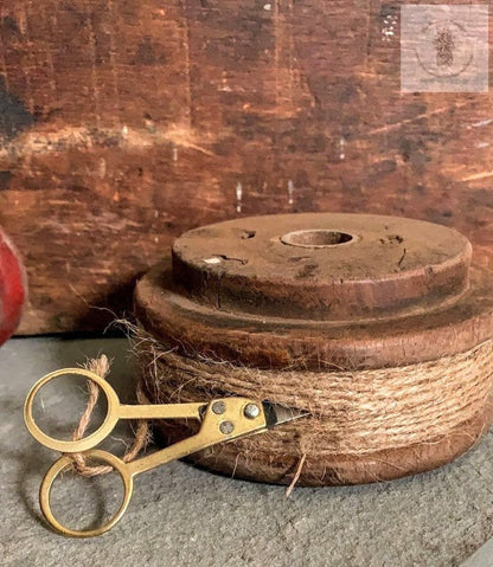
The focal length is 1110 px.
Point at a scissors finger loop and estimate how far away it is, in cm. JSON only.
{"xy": [85, 439], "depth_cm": 41.6}
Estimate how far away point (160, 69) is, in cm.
57.9
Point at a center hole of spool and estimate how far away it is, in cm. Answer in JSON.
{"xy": [317, 238], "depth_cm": 51.0}
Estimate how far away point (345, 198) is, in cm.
60.1
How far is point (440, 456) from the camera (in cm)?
45.2
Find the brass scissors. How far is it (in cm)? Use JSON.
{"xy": [209, 435], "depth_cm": 42.7}
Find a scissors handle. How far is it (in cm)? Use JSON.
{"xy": [210, 433], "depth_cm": 42.7}
